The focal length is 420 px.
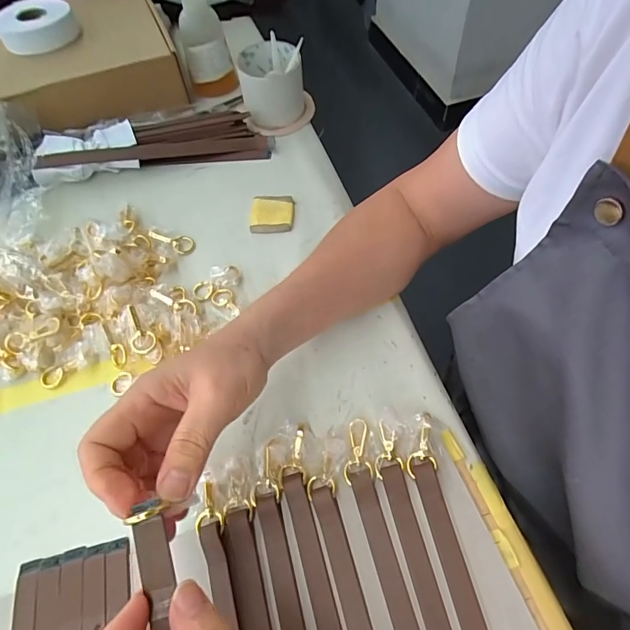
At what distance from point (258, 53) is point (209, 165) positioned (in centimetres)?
16.2

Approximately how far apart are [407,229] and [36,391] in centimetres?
36.4

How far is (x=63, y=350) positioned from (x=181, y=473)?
0.229 meters

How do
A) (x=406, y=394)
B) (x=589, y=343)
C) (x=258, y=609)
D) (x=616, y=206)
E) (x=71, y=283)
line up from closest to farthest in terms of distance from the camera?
(x=616, y=206), (x=589, y=343), (x=258, y=609), (x=406, y=394), (x=71, y=283)

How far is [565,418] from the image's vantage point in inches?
9.86

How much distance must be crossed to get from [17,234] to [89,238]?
0.236 feet

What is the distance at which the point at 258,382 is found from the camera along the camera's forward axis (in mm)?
269

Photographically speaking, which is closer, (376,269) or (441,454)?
(441,454)

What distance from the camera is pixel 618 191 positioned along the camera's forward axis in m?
0.207

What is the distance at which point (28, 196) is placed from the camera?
0.476 m

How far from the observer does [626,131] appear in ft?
0.684

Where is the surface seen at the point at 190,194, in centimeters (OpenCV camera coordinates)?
(-16.2, -15.6, 54.4)

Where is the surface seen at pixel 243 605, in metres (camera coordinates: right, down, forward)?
(-0.048, 0.195, 0.279)

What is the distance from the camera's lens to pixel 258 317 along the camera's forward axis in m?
0.310

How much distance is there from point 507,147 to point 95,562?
409 millimetres

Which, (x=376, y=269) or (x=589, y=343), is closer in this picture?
(x=589, y=343)

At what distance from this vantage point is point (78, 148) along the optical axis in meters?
0.503

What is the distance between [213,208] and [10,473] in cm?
35.7

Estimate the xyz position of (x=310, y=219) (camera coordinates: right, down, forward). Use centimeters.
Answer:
(-0.6, -10.7, 47.0)

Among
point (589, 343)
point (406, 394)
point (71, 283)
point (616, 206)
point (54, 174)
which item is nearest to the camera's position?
point (616, 206)

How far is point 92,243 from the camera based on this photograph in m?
0.426

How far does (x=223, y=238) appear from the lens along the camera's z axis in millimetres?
553
